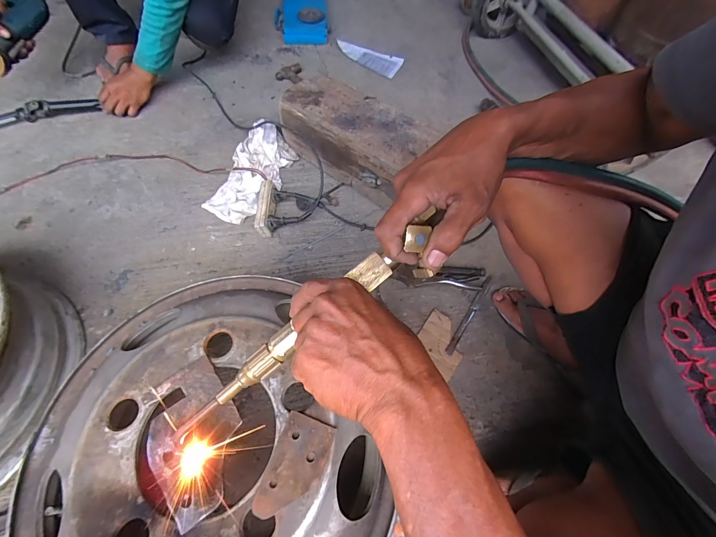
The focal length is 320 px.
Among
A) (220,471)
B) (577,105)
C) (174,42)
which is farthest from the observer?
(174,42)

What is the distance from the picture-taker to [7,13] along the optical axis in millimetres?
801

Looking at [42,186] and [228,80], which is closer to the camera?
[42,186]

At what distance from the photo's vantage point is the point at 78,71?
1026mm

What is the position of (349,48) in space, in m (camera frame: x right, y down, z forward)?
(-0.029, -0.781, 1.134)

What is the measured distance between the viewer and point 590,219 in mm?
369

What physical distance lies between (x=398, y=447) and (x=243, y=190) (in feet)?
2.421

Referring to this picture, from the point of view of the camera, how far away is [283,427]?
0.354 m

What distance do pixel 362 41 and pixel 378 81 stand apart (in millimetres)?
390

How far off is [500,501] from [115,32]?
138.6 centimetres

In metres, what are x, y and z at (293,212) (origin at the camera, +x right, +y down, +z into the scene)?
(-0.158, -0.137, 0.785)

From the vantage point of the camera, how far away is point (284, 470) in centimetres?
33.2

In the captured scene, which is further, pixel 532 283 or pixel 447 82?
pixel 447 82

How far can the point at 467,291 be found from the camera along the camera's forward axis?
691 mm

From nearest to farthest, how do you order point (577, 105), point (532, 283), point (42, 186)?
1. point (577, 105)
2. point (532, 283)
3. point (42, 186)

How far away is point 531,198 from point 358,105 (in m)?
0.513

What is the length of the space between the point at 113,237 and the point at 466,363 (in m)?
0.815

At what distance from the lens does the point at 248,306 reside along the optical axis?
17.41 inches

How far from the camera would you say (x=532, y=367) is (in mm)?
622

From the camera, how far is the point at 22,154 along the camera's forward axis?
0.840 m

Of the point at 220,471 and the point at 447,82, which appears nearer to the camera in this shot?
the point at 220,471

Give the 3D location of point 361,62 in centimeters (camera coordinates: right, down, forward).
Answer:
(1.4, -73.9, 114.5)
